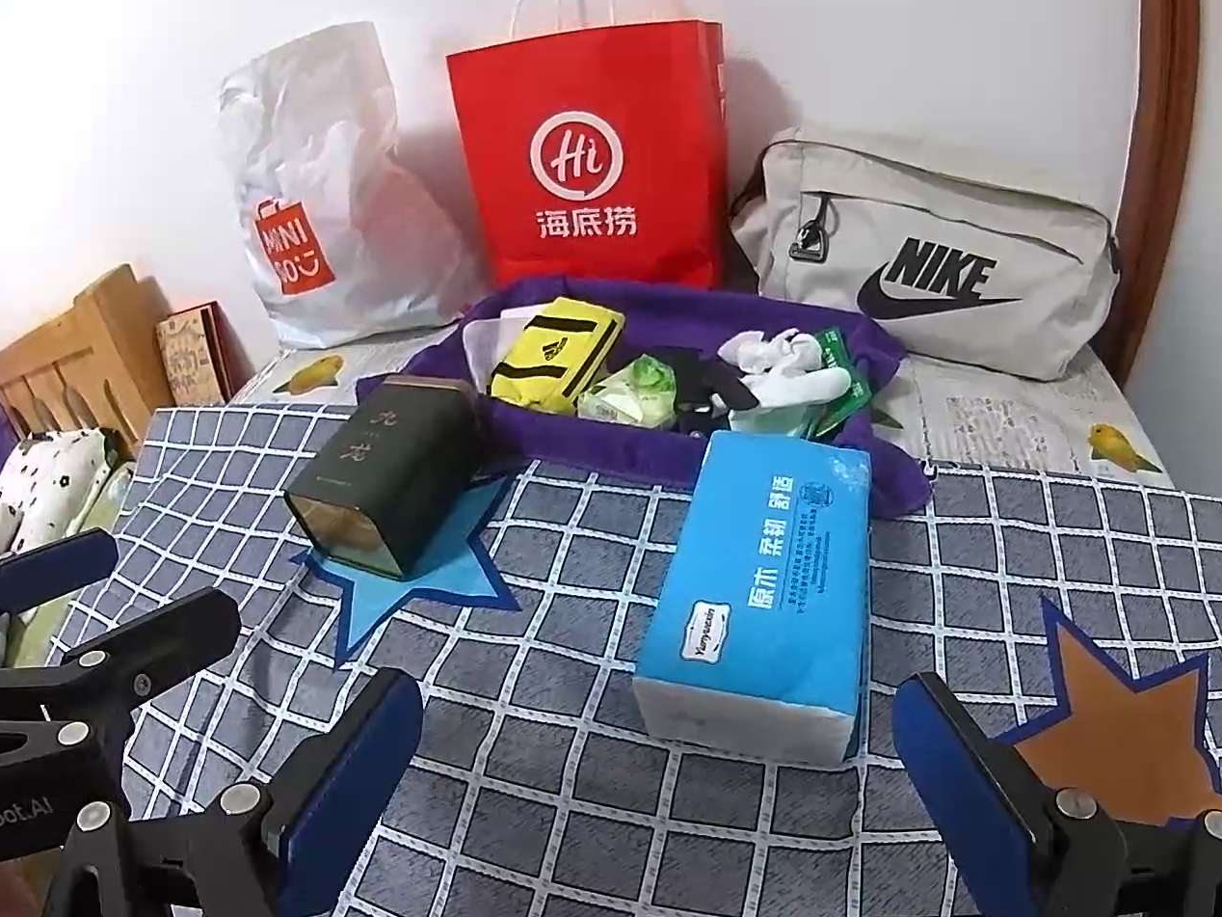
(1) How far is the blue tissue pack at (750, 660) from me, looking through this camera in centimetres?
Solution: 22.0 cm.
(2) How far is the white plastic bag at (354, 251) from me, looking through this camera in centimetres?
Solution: 45.5 cm.
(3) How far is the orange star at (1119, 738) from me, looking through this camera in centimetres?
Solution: 22.0 cm.
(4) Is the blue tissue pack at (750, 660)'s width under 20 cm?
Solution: Yes.
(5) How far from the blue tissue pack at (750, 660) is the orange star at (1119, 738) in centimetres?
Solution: 21.0 cm.
